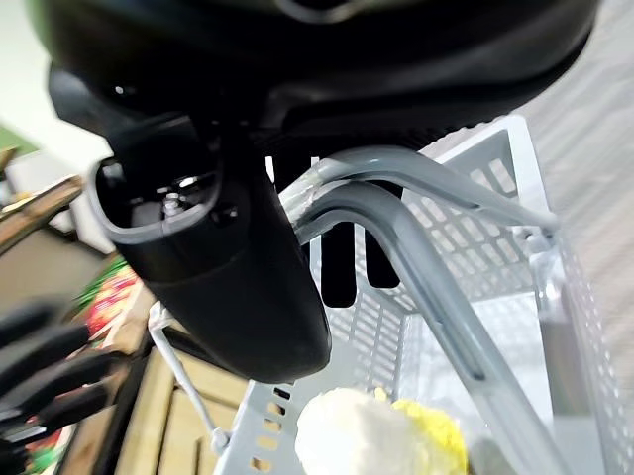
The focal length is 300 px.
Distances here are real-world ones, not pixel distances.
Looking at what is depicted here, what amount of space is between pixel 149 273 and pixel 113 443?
2.527 feet

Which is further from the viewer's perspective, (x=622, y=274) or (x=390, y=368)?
(x=622, y=274)

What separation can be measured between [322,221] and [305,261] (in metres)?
0.012

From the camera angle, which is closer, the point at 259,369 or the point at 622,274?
the point at 259,369

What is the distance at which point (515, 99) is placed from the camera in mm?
58

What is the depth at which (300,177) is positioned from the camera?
3.22 inches

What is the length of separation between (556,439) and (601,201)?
0.853 metres

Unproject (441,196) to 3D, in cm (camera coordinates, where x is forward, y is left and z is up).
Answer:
(9.1, -3.8, 1.6)

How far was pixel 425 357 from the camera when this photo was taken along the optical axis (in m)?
0.390

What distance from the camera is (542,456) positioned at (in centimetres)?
9.0

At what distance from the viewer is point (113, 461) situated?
583mm

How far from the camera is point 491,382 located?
8.5 cm

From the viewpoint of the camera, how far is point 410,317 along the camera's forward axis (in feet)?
1.446

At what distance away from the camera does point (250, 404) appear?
0.290 m

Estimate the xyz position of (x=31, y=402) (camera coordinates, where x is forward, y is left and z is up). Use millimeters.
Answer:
(222, 215, -117)

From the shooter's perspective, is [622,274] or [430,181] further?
[622,274]

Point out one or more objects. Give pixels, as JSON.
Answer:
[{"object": "handles", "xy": [417, 237]}]
